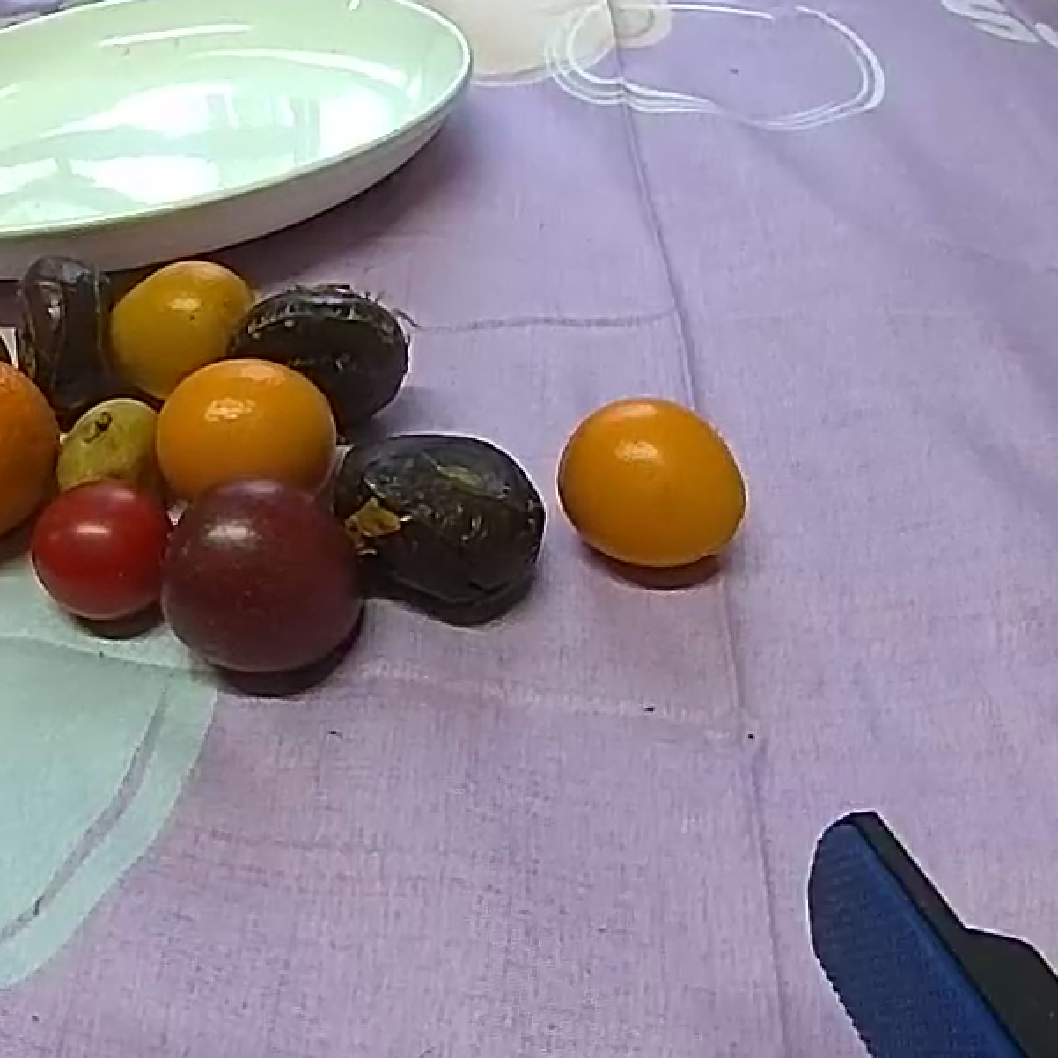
Q: In the picture, would the white oval plate @ (152, 129) be moved right or left to get to the dark fruit @ (444, 518)?
A: Right.
Q: When the dark fruit @ (444, 518) is the comparison point, does the white oval plate @ (152, 129) sit farther from the camera or closer to it?
A: Farther.
Q: Is the dark fruit @ (444, 518) small enough across to fit between gripper fingers set to 9 cm? Return a boolean.
A: True
